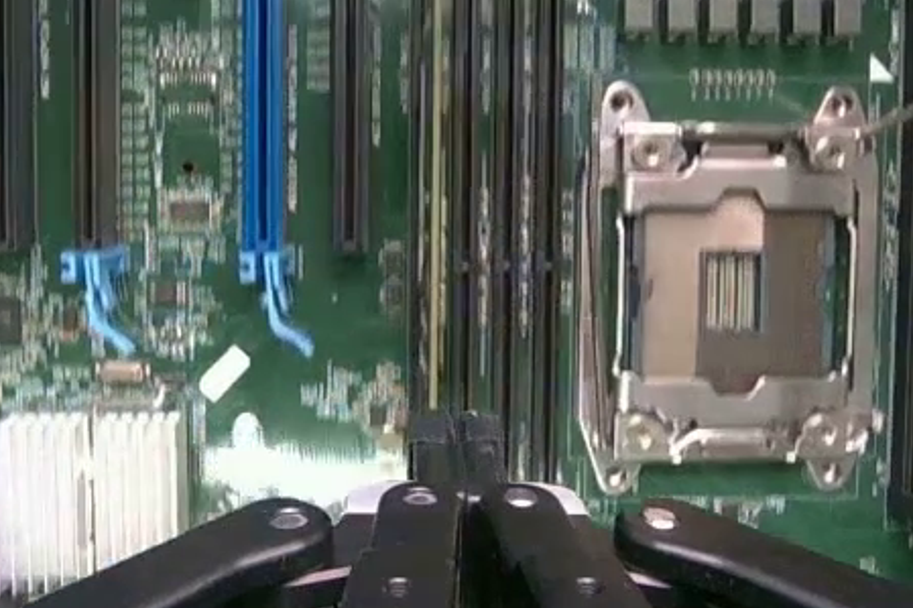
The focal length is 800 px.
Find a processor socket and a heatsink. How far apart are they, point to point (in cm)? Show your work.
Processor socket: at (726, 232), depth ≈ 19.9 cm
Heatsink: at (90, 487), depth ≈ 19.2 cm
Gap in the image plane ≈ 16.8 cm
Depth gap = 19.9 − 19.2 = 0.7 cm
Distance = √(gap in the image plane² + depth gap²) = √(16.8² + 0.7²) = 16.8 cm
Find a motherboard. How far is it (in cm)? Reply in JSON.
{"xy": [279, 86], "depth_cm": 19.3}
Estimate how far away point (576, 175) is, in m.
0.199
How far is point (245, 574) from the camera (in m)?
0.090
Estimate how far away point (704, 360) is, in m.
0.200
